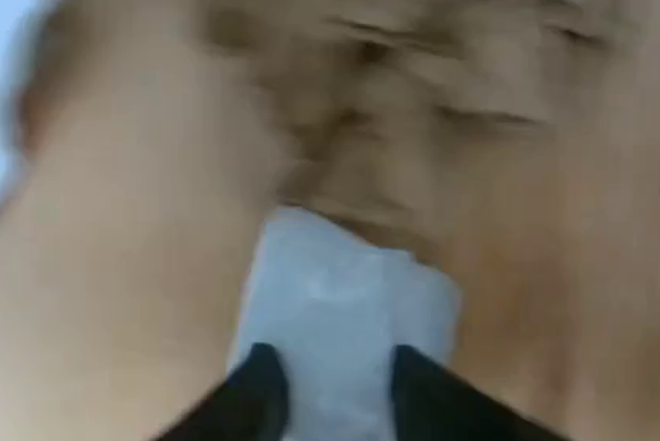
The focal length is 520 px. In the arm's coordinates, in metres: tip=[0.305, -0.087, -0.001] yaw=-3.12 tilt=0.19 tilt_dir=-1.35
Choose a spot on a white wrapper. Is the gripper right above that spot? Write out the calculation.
White wrapper: pixel (330, 319)
Spot straight below the gripper: (341, 374)
Gap right in the picture ≈ -0.003 m
Gap up in the picture ≈ 0.014 m
Picture right, in the arm's axes = (cos(yaw), sin(yaw)) = (cos(-3.12), sin(-3.12)) = (-1.000, -0.022)
Picture up, in the arm's axes = (-sin(yaw), cos(yaw)) = (0.022, -1.000)
Move = gap right · picture right + gap up · picture up = -0.003 · (-1.000, -0.022) + 0.014 · (0.022, -1.000) = (0.003, -0.014) m
Goal = tip + move = (0.305, -0.087) + (0.003, -0.014) = (0.308, -0.101) m
Length of the move = √(0.003² + (-0.014)²) = 0.014 m
Lined up (within 0.02 m)? 0.014 < 0.02, so yes
